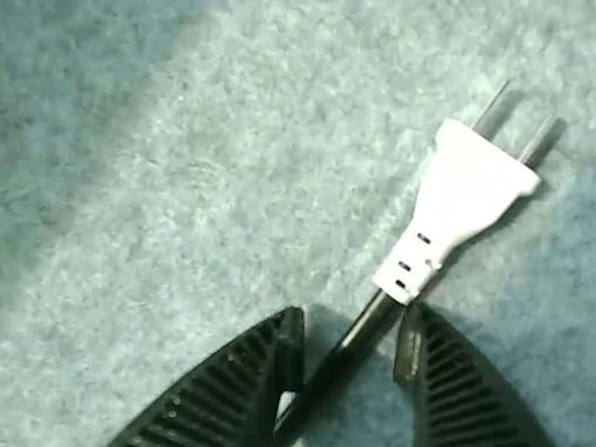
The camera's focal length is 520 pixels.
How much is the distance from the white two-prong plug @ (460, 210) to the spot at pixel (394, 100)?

About 3.0 centimetres apart.

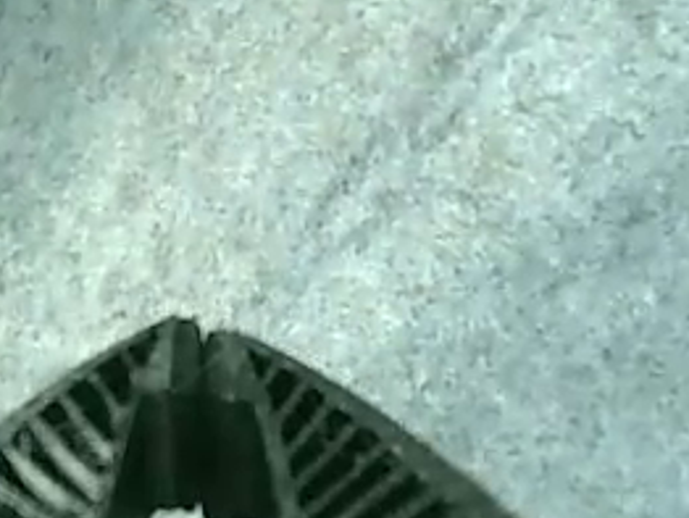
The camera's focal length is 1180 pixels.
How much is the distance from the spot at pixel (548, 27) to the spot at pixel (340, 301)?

About 5.6 centimetres apart.

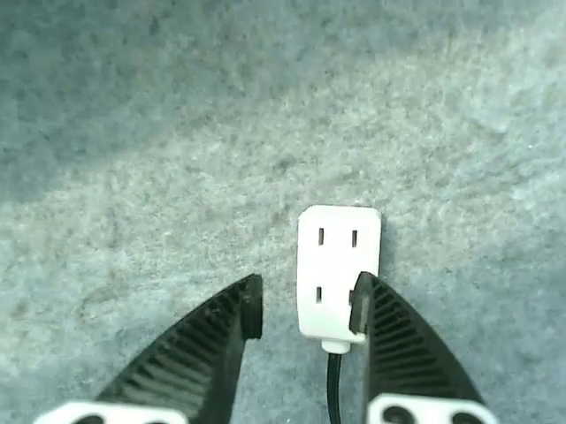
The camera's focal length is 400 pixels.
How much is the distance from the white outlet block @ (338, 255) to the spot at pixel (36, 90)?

About 14.5 centimetres apart.

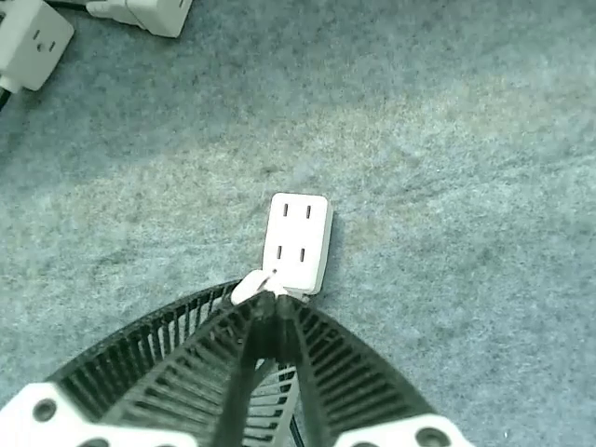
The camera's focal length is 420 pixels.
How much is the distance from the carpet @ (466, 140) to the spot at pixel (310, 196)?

About 9.2 centimetres apart.

